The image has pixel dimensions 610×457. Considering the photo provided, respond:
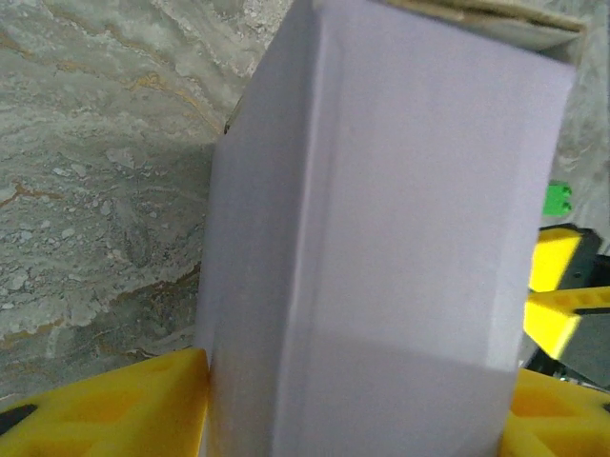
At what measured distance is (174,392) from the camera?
73 mm

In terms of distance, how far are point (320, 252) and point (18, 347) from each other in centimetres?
14.3

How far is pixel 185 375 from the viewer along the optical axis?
0.08 metres

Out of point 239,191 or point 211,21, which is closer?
point 239,191

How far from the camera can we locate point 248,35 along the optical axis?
17.6cm

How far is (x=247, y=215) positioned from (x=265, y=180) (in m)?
0.01

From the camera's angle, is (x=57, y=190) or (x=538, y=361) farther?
(x=538, y=361)

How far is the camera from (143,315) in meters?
0.16

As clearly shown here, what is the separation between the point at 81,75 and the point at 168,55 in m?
0.04

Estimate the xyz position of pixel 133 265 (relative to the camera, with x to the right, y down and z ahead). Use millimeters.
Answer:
(-73, 15, 155)

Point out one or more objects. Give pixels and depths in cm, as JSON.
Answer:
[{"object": "box", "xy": [381, 219], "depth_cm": 4.9}, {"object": "green block", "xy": [558, 200], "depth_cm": 37.4}]

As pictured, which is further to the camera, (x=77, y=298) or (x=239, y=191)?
(x=77, y=298)

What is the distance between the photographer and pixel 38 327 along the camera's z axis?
0.14 metres

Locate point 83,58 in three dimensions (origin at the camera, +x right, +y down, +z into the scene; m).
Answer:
(-0.084, -0.063, 0.137)

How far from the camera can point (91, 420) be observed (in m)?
0.07

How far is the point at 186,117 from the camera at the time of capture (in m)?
0.16

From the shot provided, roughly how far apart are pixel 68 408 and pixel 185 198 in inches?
4.41

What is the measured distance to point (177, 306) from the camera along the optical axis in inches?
6.63
